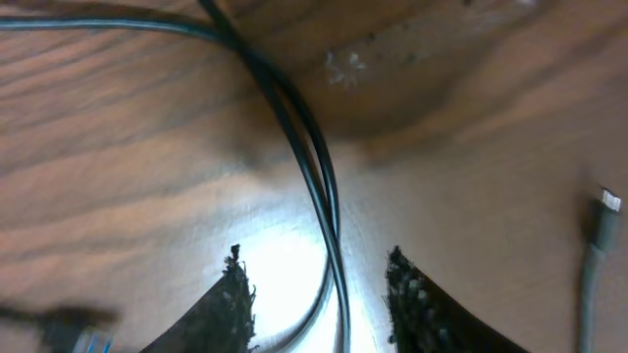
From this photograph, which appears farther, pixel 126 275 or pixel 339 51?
pixel 126 275

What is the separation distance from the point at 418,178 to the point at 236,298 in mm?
89

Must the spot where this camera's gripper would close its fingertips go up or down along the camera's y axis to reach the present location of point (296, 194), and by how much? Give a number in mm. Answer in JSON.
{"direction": "up", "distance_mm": 26}

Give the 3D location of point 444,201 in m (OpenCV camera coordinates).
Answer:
(0.059, 0.012, 0.141)

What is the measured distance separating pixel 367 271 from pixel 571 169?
10.1 cm

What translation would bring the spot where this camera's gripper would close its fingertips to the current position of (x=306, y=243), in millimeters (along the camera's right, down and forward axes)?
(-2, -4, 49)

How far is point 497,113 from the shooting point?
13.2cm

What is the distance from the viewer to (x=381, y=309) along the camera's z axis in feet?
0.504

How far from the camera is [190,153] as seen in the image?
132 millimetres

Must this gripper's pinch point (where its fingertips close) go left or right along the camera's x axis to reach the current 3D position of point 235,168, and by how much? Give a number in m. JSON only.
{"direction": "left", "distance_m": 0.032}

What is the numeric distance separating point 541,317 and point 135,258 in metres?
0.198

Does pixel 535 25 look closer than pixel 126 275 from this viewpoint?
Yes

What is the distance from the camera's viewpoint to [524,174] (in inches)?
5.46

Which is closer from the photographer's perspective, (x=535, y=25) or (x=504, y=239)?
(x=535, y=25)

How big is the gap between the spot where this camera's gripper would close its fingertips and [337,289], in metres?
0.059

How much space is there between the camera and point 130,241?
0.141 metres

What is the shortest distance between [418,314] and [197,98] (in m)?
0.109

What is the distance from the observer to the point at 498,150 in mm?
136

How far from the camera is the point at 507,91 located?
0.425ft

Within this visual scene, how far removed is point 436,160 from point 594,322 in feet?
0.401

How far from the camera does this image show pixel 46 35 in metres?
0.120

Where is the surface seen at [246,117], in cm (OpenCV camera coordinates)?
(-2.6, -2.3, 12.9)

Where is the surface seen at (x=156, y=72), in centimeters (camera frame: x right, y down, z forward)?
(-6.1, -4.0, 12.4)

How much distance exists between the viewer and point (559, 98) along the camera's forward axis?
0.429 ft

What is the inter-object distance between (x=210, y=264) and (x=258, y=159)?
5.4cm
